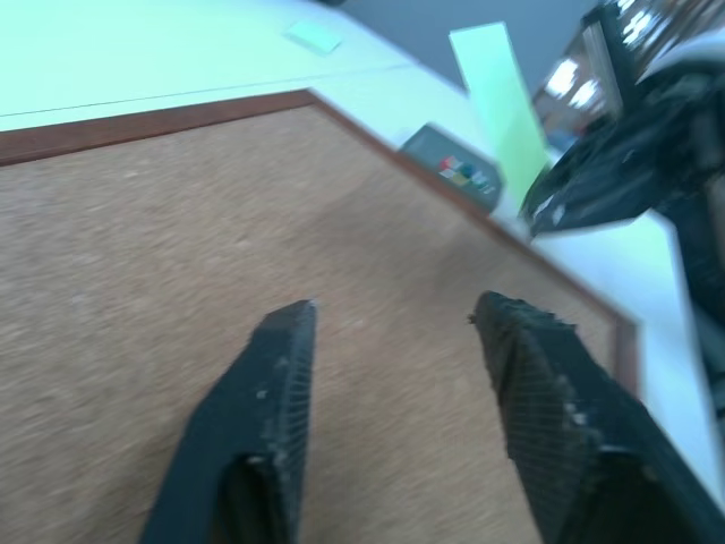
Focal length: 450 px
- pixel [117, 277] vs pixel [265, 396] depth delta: 9 cm
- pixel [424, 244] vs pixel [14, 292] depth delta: 12 cm
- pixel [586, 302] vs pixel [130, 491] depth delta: 18 cm
